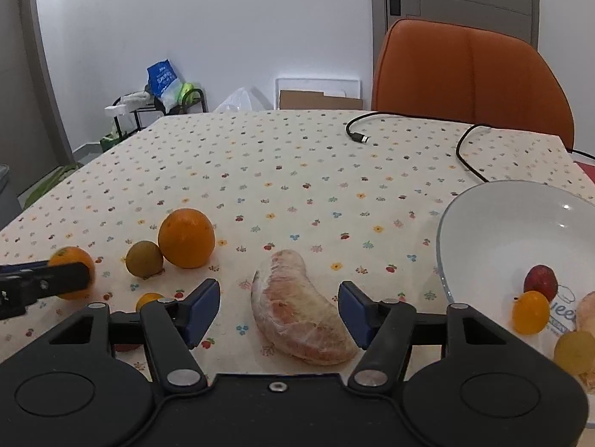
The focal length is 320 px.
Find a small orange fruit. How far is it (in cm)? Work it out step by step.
Position in the image: (187, 232)
Opposite edges: (186, 208), (186, 267)
Apparent span = 267 - 208 = 59 px
Physical span ≈ 4.0 cm
Depth = focal length · physical span / apparent span = 320 · 4.0 / 59 = 21.7 cm
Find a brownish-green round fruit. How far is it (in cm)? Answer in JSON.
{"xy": [144, 259], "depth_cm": 20.3}
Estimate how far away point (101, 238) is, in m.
0.253
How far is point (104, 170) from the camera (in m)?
0.375
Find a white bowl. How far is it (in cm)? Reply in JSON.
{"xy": [500, 229], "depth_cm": 19.1}
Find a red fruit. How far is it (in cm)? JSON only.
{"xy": [540, 279], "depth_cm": 13.8}
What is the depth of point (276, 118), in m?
0.461
